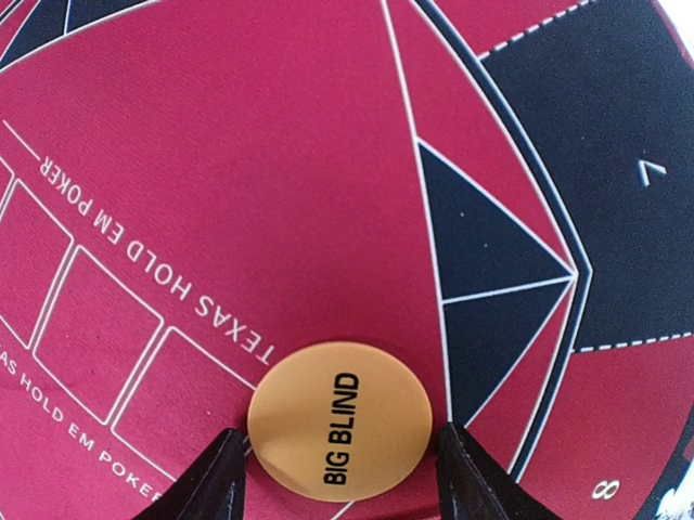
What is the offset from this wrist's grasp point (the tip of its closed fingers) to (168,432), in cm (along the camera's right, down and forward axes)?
(-5.1, 0.0, 0.0)

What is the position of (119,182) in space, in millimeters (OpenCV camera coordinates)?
(-60, -21, 90)

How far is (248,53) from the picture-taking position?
0.291 ft

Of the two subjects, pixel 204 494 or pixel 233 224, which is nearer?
pixel 204 494

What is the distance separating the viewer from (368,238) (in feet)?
0.300

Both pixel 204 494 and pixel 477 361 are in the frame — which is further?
pixel 477 361

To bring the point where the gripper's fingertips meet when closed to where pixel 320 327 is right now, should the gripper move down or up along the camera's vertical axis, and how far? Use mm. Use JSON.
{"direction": "up", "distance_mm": 34}

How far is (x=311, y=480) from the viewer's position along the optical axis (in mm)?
90

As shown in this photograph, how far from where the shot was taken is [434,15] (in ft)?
0.290

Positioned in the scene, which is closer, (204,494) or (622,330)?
(204,494)

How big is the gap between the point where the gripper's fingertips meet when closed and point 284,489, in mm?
24

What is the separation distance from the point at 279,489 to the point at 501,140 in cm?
11.7

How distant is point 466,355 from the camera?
3.67 inches

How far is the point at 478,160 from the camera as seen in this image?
0.091 meters

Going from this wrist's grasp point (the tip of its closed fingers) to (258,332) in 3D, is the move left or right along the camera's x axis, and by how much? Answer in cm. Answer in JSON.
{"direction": "left", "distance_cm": 2.1}

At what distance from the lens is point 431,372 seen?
9.3 cm

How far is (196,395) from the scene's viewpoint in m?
0.093

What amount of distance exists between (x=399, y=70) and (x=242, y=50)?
0.043 meters

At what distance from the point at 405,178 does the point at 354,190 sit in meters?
0.013

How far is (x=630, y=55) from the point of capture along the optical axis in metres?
0.089

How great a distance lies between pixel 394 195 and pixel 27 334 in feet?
0.405

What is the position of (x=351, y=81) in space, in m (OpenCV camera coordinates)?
(0.004, -0.045, 0.089)

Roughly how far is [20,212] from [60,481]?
3.88 inches

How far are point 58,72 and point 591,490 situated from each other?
9.27 inches

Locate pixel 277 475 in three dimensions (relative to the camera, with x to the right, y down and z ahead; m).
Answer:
(-0.017, 0.060, 0.090)
